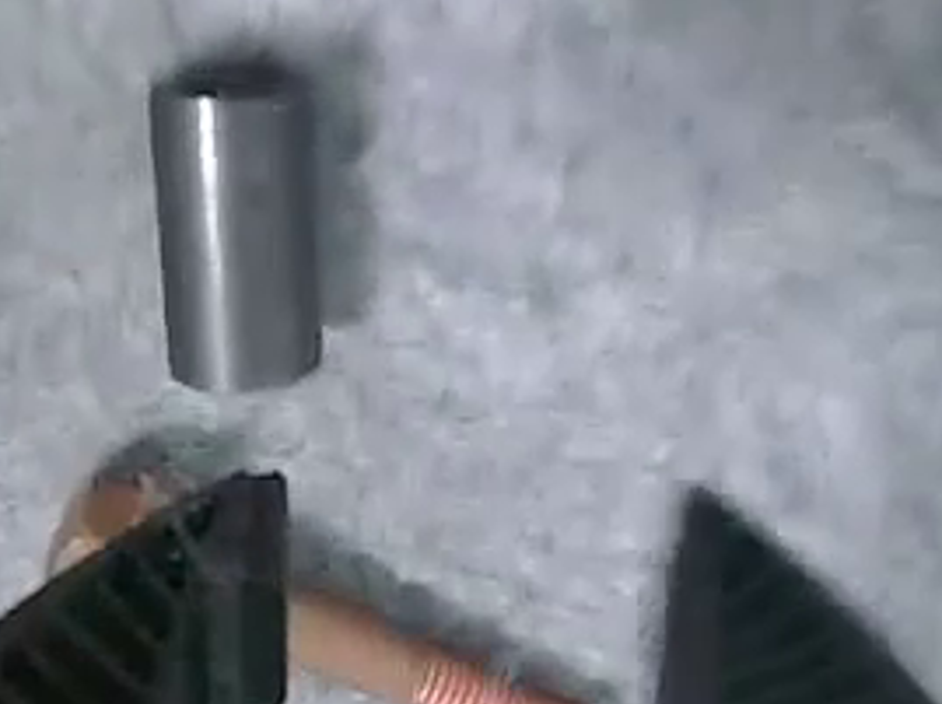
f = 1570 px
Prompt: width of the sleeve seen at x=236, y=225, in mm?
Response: 17 millimeters

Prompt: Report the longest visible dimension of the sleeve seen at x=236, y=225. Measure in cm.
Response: I'd say 3.9 centimeters.

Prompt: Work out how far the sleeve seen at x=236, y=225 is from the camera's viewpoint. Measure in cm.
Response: I'd say 17.0 centimeters.

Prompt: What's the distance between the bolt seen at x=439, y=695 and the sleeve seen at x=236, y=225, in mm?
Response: About 68 millimeters, straight-line.

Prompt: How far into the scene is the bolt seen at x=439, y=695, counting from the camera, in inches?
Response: The camera is 7.8 inches from the bolt seen at x=439, y=695.

